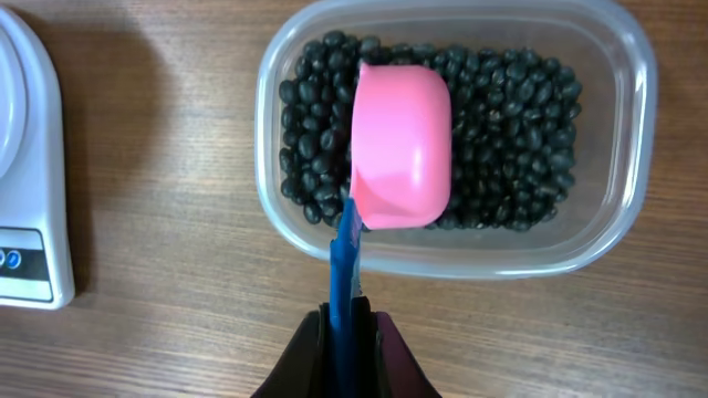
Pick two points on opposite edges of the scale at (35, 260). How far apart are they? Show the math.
Actual span ≈ 18.8 cm
Opposite edges: (37, 38), (37, 307)
Span in the image = 307 - 38 = 269 px
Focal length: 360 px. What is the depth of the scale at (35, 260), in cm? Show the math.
Depth = focal length × actual span / span in the image = 360 × 18.8 / 269 = 25.2 cm
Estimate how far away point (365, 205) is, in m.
0.138
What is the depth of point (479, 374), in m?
0.227
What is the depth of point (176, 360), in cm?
26.1
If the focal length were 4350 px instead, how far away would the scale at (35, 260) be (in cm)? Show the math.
Depth = focal length × actual span / span in the image = 4350 × 18.8 / 269 = 304.0 cm
